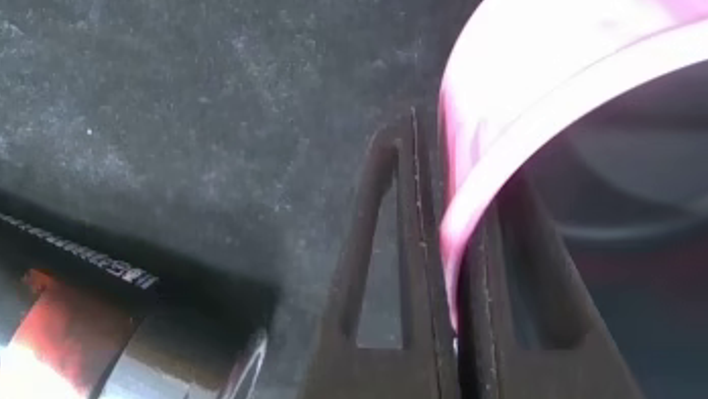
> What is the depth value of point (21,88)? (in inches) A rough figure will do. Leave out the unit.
6
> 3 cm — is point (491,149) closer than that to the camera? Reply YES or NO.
NO.
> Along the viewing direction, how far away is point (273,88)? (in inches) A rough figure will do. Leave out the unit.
5
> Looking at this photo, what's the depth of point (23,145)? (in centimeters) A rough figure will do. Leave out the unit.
15
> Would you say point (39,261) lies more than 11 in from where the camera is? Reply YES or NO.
NO.
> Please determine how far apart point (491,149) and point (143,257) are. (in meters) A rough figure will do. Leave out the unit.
0.12
